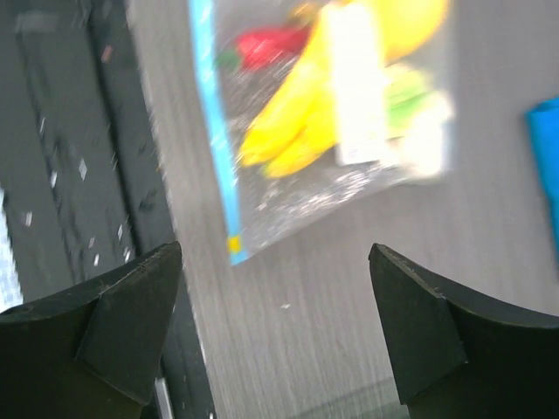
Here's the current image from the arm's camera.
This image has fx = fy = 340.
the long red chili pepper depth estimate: 26.7 centimeters.
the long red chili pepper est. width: 2.9 centimeters.
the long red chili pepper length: 7.7 centimeters.
